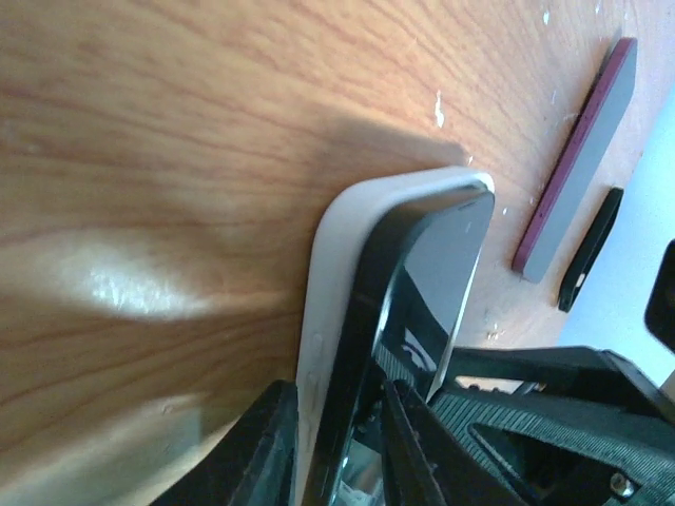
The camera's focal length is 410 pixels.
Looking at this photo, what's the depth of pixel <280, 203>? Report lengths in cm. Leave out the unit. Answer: 8.0
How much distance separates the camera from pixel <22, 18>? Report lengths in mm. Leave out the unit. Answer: 42
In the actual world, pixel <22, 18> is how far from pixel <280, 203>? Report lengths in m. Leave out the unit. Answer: 0.046
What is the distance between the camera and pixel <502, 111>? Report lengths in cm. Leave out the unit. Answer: 14.7
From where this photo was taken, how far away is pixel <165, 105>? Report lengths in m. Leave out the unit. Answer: 0.056
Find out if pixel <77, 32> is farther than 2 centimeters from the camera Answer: yes
